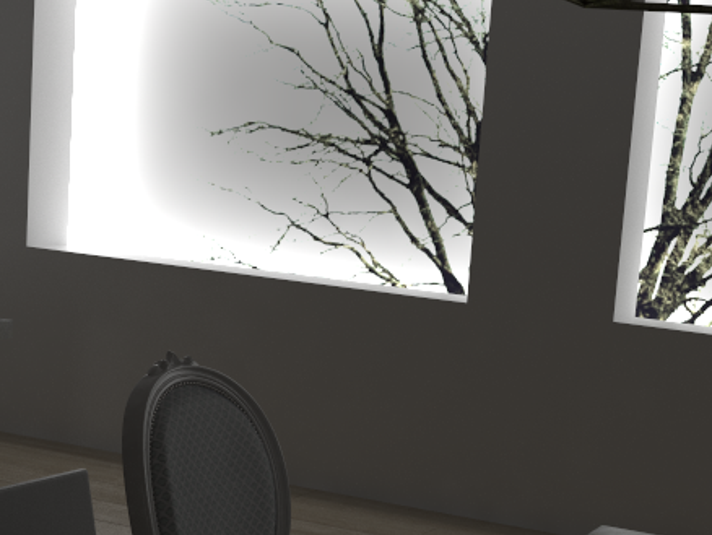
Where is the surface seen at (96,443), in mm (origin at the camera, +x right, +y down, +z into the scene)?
(-925, 635, 5300)

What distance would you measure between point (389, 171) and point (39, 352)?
4.71 ft

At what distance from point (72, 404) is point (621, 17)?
242cm

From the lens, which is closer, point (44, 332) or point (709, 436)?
point (709, 436)

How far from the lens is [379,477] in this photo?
15.6 ft

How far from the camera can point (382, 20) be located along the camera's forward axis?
5155 mm

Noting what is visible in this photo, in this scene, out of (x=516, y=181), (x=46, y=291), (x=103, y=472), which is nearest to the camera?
(x=516, y=181)

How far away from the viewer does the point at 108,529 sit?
13.8 feet

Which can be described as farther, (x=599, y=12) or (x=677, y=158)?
(x=677, y=158)

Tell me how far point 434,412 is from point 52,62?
1.95 metres

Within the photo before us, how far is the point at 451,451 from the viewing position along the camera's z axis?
15.2ft

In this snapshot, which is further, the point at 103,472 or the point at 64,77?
the point at 64,77

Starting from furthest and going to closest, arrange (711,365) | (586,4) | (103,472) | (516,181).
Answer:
(103,472) > (516,181) > (711,365) > (586,4)

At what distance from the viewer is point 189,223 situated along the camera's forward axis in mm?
5566

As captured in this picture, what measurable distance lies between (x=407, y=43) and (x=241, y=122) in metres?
0.72

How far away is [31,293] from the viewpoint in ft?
17.7

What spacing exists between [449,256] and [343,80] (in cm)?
74

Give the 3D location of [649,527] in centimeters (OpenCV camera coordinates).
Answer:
(90, 80, 432)

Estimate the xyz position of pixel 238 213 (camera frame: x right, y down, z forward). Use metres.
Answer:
(-0.43, -0.19, 5.46)

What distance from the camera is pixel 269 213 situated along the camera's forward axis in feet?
17.7

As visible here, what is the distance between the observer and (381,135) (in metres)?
5.17

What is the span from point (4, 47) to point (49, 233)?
2.19 ft

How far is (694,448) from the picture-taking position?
4.25 meters
